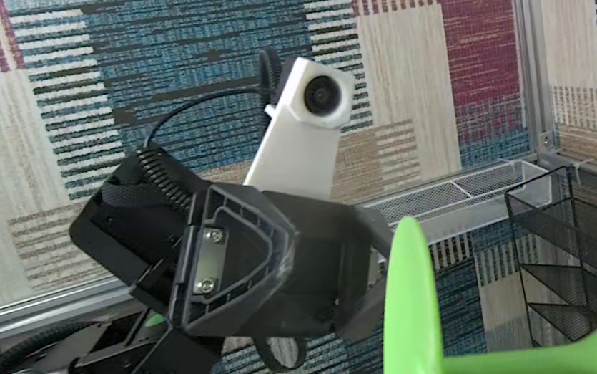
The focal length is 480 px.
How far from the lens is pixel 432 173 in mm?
773

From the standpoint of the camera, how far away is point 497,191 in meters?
0.718

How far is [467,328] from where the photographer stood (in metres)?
0.843

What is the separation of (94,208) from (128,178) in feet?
0.091

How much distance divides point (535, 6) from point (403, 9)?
0.224 meters

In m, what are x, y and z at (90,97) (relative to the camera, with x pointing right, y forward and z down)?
(-0.237, 0.679, -0.105)

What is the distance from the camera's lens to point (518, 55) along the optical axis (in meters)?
0.748

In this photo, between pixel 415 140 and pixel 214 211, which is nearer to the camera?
pixel 214 211

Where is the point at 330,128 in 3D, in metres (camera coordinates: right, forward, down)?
(0.021, 0.287, -0.032)

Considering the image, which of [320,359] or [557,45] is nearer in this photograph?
[557,45]

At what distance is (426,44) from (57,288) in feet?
1.902

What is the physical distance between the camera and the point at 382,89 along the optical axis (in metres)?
0.729

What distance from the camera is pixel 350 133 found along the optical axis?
29.01 inches

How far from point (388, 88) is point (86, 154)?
1.313 feet

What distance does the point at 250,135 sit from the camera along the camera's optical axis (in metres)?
0.718

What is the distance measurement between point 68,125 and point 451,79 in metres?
0.519

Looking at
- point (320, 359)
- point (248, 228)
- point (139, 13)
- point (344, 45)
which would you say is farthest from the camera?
point (320, 359)

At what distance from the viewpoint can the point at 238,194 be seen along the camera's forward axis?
0.259m

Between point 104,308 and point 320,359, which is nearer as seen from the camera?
point 104,308

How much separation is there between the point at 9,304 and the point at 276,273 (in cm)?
60.8

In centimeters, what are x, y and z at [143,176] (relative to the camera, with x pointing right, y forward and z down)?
(-8.7, 33.1, -0.7)

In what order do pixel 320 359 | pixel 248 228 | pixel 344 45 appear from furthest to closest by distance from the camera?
1. pixel 320 359
2. pixel 344 45
3. pixel 248 228

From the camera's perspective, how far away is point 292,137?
0.948ft
